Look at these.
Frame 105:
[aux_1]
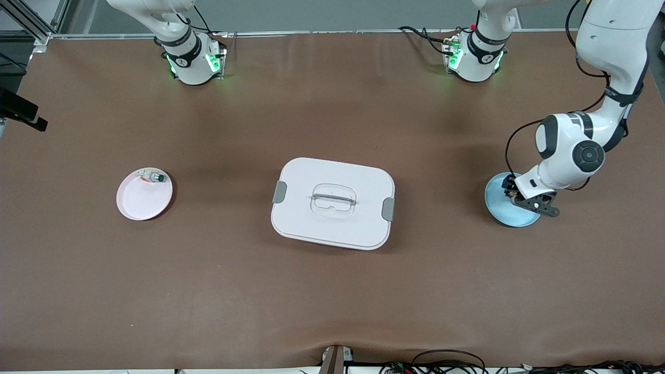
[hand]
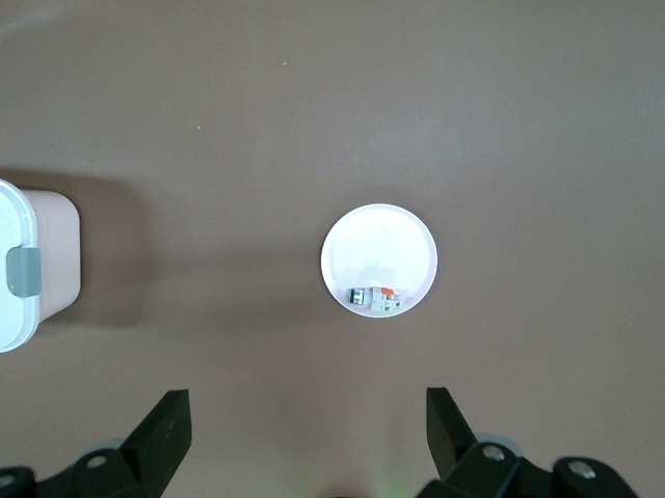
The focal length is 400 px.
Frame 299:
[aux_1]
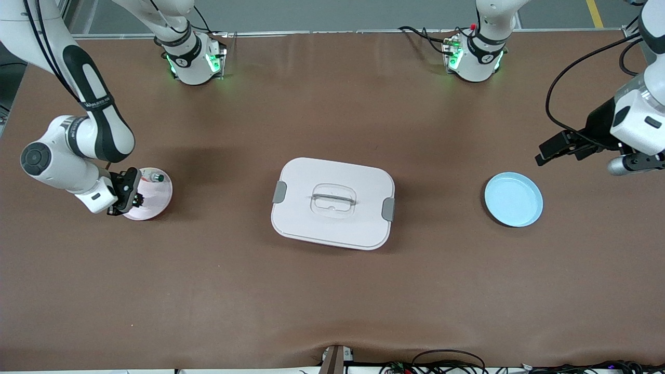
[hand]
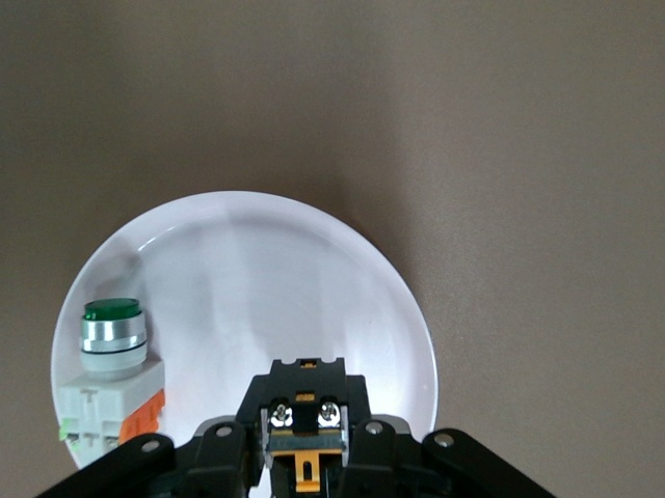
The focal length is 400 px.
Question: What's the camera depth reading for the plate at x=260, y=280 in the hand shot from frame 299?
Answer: The depth is 19.8 cm.

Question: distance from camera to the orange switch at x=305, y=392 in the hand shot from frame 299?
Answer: I'd estimate 13.8 cm.

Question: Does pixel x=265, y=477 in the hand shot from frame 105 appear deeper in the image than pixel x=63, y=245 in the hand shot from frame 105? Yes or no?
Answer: yes

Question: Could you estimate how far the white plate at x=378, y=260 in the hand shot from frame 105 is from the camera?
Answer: About 65.8 cm.

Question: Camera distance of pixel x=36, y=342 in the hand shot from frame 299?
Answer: I'd estimate 21.1 cm.

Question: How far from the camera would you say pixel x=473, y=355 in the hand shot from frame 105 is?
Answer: Pixel x=473, y=355 in the hand shot from frame 105 sits about 67.9 cm away.

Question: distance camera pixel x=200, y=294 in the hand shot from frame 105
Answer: Somewhere near 67.8 cm.

